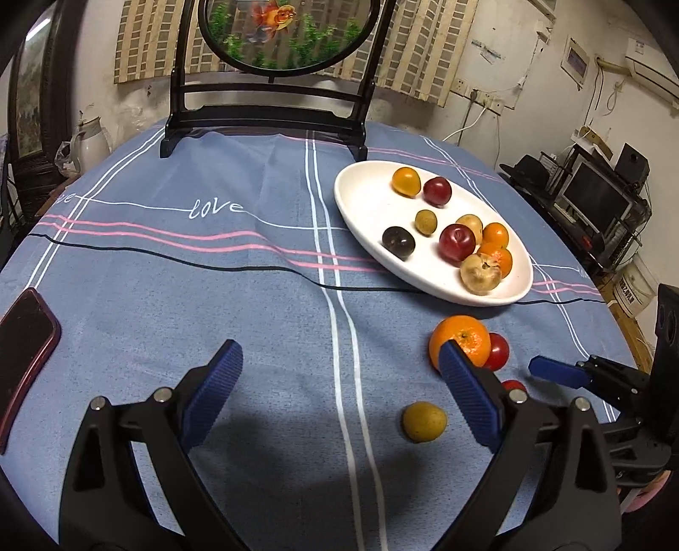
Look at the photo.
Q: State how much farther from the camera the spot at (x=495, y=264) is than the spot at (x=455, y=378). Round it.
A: 5 inches.
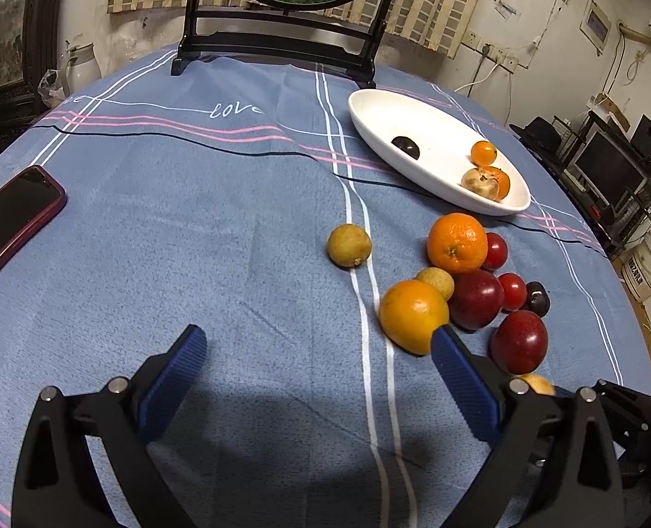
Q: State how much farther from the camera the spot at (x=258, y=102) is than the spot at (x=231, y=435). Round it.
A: 8 inches.
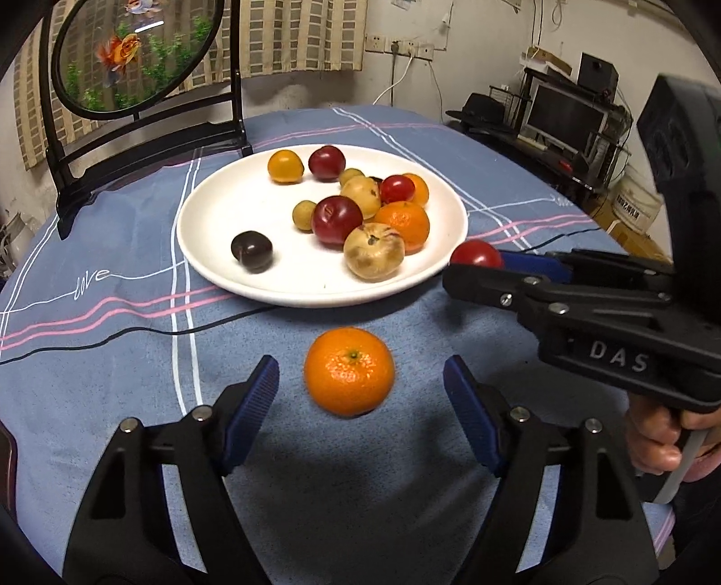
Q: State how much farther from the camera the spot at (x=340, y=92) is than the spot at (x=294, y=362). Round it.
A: 30 inches.
